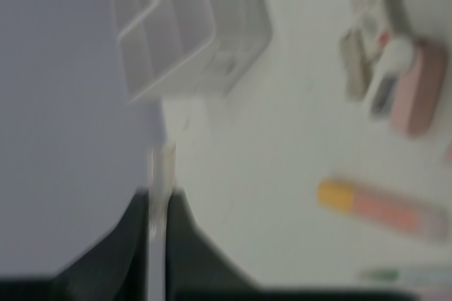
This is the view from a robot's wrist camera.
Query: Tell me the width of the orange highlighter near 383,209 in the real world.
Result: 2.5 centimetres
